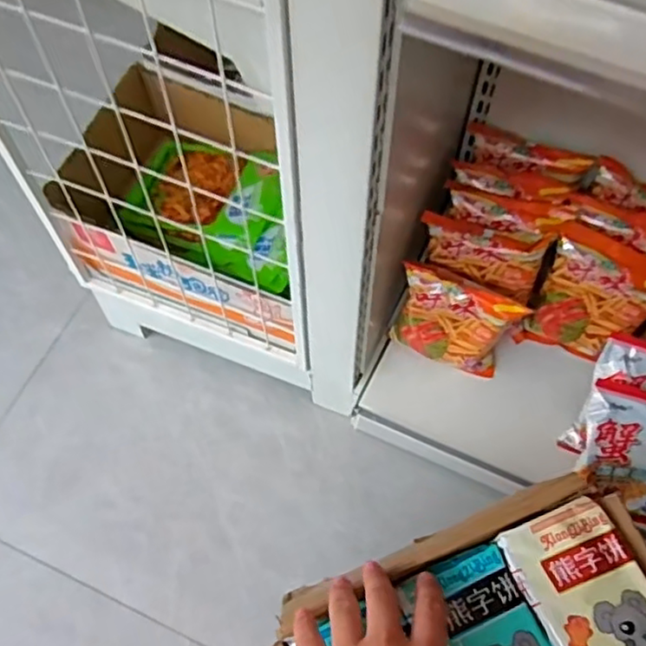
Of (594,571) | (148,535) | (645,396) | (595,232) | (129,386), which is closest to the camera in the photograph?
(594,571)

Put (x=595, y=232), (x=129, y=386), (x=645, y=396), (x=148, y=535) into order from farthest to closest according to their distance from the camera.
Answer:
1. (x=129, y=386)
2. (x=148, y=535)
3. (x=595, y=232)
4. (x=645, y=396)

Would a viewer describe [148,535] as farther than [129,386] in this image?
No

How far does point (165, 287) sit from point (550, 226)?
456mm

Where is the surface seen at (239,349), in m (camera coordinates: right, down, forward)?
(-0.109, 0.044, 0.858)

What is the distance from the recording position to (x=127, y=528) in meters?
0.831

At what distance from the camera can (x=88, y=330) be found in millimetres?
979

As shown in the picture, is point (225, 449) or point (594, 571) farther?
point (225, 449)

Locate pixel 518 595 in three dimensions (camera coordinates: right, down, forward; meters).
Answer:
(0.144, 0.201, 0.439)

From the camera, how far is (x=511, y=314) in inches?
27.30

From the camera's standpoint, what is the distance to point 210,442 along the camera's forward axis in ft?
2.916

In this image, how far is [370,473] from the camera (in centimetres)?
84.8

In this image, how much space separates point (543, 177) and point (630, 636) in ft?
1.730

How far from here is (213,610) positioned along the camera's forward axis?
77.0 centimetres

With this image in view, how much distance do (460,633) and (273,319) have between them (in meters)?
0.439

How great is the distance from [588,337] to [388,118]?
1.355 feet

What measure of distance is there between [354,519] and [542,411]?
0.914 feet

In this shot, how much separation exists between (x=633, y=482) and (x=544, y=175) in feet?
1.177

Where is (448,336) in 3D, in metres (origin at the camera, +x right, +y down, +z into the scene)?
(0.142, 0.023, 0.739)

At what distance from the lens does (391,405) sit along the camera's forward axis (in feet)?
2.645

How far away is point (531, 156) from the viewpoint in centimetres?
78.7

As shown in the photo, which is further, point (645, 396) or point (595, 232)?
point (595, 232)

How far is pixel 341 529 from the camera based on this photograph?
32.17 inches
